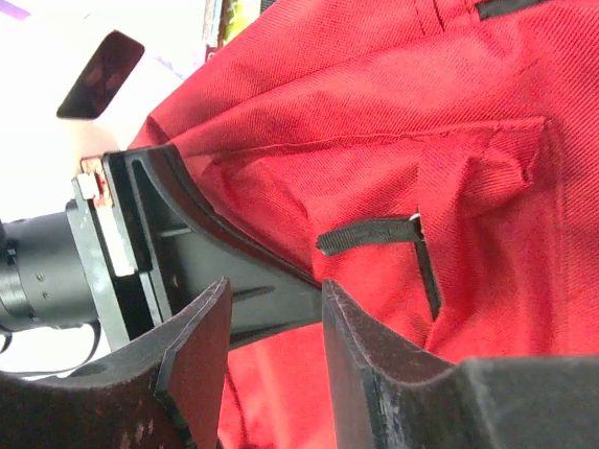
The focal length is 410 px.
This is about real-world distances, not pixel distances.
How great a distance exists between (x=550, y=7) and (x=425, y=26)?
0.042 m

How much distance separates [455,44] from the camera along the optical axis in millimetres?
144

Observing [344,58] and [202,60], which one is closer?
[344,58]

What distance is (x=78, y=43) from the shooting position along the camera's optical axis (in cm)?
16.1

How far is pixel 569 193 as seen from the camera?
14.0 cm

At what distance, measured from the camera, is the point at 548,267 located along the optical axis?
0.506ft

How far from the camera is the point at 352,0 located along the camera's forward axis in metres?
0.157

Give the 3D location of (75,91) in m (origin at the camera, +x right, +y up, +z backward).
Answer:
(-0.094, 0.056, -0.170)

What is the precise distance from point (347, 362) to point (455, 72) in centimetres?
11.4

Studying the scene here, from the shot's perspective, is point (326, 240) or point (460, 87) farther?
point (326, 240)

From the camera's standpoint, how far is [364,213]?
17.6 centimetres

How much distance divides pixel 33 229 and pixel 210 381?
0.128 metres

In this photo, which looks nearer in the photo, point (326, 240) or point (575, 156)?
point (575, 156)

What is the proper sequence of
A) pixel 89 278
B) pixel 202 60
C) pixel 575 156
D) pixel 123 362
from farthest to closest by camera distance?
pixel 202 60, pixel 89 278, pixel 575 156, pixel 123 362

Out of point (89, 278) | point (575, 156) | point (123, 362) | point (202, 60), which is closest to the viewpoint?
point (123, 362)

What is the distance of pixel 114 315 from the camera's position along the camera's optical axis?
0.558 ft

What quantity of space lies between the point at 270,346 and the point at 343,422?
179 millimetres

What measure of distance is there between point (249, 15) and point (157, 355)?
228mm

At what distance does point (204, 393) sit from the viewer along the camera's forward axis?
0.338 feet

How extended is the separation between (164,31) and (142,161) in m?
0.160

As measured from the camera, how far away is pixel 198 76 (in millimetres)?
213

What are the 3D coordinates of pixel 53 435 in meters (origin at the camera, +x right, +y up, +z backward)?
(-0.028, -0.024, -0.045)

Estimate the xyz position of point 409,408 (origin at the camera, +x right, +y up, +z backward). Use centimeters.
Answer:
(1.3, -2.1, -4.7)
